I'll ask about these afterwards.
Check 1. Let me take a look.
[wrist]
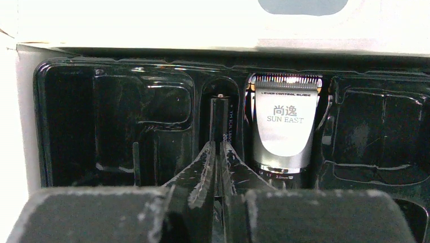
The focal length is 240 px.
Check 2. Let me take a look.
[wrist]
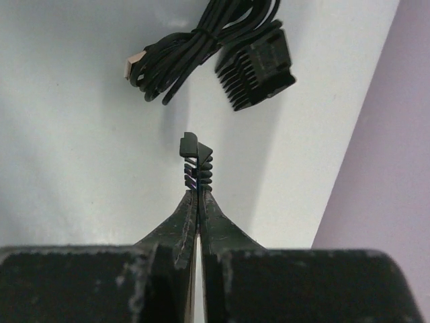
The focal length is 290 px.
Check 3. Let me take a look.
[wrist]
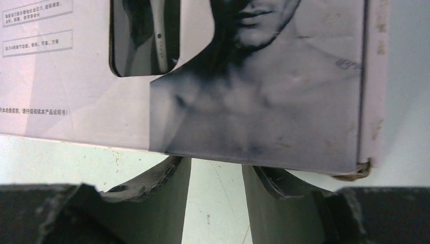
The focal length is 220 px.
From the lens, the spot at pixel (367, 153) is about 7.8 cm away.
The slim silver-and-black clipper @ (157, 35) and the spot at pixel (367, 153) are 10.5 cm apart.
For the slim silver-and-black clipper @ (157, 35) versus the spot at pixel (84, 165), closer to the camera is the slim silver-and-black clipper @ (157, 35).
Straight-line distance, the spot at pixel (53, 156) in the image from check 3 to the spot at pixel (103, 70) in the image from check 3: 17.6 cm.
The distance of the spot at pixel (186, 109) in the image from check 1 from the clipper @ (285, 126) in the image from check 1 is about 7.6 cm.
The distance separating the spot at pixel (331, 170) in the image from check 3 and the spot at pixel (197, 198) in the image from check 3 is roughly 11.1 cm.
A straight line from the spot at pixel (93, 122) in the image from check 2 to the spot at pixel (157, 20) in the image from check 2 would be 6.3 cm long.
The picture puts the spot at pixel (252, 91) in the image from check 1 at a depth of 15.2 cm.
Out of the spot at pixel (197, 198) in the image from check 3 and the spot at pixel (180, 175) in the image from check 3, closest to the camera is the spot at pixel (180, 175) in the image from check 3.
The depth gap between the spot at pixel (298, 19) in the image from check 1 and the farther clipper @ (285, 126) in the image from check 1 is 2.6 cm.
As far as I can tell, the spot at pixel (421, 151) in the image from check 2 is 41.9 cm from the camera.
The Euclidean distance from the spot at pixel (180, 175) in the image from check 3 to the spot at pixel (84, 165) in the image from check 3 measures 15.8 cm.
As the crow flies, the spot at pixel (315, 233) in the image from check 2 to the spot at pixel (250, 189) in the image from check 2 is 26.2 cm.
